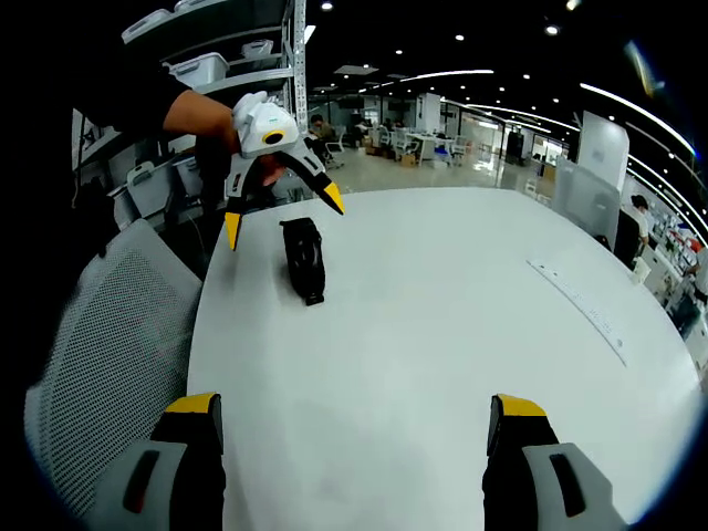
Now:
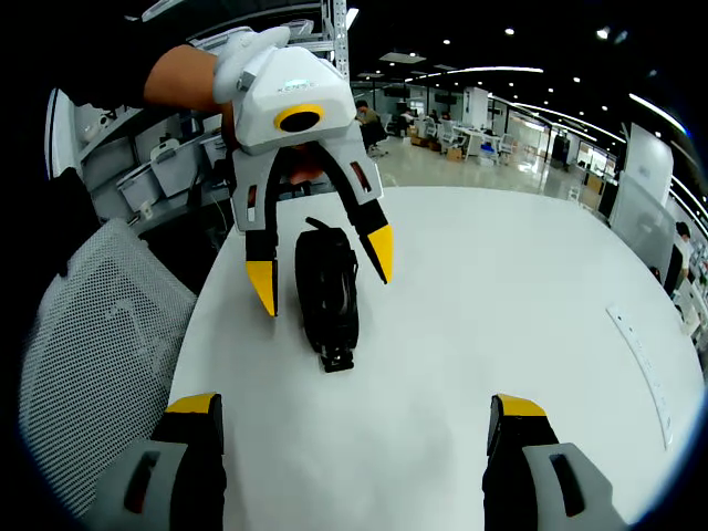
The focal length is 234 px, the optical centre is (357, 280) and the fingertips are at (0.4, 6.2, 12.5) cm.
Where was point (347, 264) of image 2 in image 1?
[315, 237]
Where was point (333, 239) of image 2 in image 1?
[307, 223]
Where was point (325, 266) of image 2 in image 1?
[302, 235]
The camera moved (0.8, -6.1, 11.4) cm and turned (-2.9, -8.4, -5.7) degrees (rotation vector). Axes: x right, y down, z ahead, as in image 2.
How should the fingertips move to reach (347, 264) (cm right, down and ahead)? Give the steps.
In image 1: (315, 237)
Lens distortion: small
Without the rotation = (315, 237) rotated by (2.9, 8.4, 5.7) degrees = (354, 223)
Parallax in y = 223 - 264 = -41 px
Pixels from centre = 223 - 280 = -57 px
Depth = (focal length × move down - pixels from centre × move ahead) / parallax = (234 × (-6.1) - (-57) × 11.4) / (-41) = (-1427.4 - (-649.8)) / (-41) = -777.6 / (-41) = 19.0 cm
Right of the camera = (x - centre x) × depth / focal length = (347 - 357) × 19.0 / 234 = -0.8 cm
Down from the camera = (y - centre y) × depth / focal length = (264 - 280) × 19.0 / 234 = -1.3 cm
From the fingertips = (right, down, depth) - fingertips = (-0.8, -1.3, 19.0) - (0.4, 6.2, 12.5) = (-1.2, -7.5, 6.5) cm
Between the fingers? no
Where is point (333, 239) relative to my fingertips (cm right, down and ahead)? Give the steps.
In image 1: (307, 223)
Lens distortion: too large to triangulate
Depth by eye ≈ 19.7 cm
Right of the camera = (x - centre x) × depth / focal length = (333 - 357) × 19.7 / 234 = -2.0 cm
Down from the camera = (y - centre y) × depth / focal length = (239 - 280) × 19.7 / 234 = -3.5 cm
From the fingertips = (right, down, depth) - fingertips = (-2.0, -3.5, 19.7) - (0.4, 6.2, 12.5) = (-2.4, -9.7, 7.2) cm
Between the fingers? no
